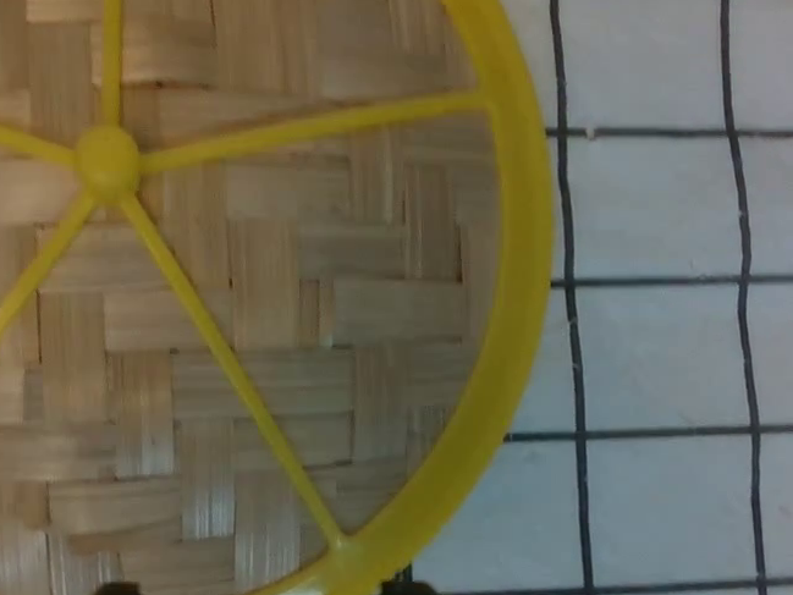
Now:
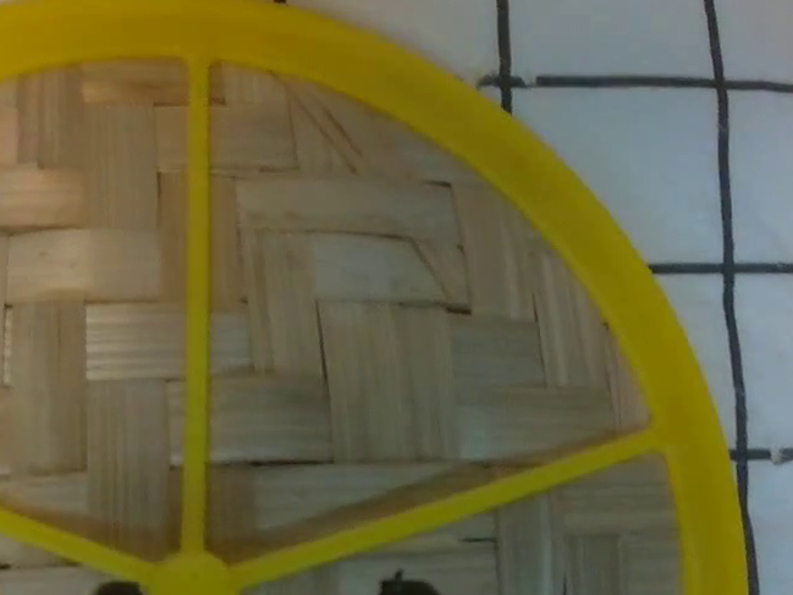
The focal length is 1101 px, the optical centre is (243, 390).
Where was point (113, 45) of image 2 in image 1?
out of view
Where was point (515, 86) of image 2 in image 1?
out of view
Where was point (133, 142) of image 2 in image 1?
out of view
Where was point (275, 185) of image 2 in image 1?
out of view
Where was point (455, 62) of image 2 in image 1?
out of view
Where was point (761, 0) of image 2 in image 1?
out of view
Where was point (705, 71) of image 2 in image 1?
out of view
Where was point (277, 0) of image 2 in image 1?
out of view
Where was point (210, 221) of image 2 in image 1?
out of view
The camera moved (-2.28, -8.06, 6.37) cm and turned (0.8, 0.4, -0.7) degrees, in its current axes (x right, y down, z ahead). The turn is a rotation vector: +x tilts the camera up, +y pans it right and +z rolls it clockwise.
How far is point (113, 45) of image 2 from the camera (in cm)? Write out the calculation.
Same point in image 1: out of view, so can't triangulate
Estimated depth ≈ 20.9 cm
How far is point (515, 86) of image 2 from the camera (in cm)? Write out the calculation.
Same point in image 1: out of view, so can't triangulate
Estimated depth ≈ 22.3 cm
